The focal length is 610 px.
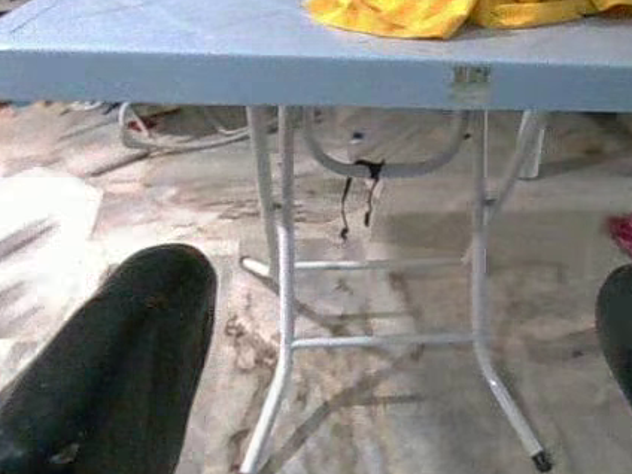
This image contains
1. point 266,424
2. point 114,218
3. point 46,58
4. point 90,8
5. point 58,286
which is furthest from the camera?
point 114,218

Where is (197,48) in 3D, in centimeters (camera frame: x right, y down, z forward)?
(-9.0, -14.6, 48.0)

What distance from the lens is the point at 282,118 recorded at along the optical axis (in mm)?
971

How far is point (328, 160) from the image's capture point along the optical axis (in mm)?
997

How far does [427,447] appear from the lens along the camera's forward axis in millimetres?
1025

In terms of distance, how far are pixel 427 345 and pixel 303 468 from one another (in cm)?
37.3

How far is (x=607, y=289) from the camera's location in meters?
0.096

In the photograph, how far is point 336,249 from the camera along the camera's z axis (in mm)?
1495

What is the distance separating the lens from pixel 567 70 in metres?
0.465

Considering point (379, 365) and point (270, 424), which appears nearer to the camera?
point (270, 424)

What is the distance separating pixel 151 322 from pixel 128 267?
17mm

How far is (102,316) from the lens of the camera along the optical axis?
0.076 m

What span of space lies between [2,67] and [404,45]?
0.306 meters

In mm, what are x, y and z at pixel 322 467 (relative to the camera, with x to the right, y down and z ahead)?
(13, 384, 1003)

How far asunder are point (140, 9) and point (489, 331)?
37.43 inches

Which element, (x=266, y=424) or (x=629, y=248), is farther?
(x=629, y=248)

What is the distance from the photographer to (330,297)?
135.5 centimetres

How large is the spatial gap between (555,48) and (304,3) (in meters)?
0.232

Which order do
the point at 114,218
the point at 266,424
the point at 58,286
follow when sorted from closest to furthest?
1. the point at 266,424
2. the point at 58,286
3. the point at 114,218

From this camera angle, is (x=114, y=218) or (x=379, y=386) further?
(x=114, y=218)

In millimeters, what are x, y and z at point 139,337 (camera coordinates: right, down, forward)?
(-21, 12, 73)

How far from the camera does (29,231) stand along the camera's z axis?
1588 millimetres

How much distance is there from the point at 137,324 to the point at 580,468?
1086 mm
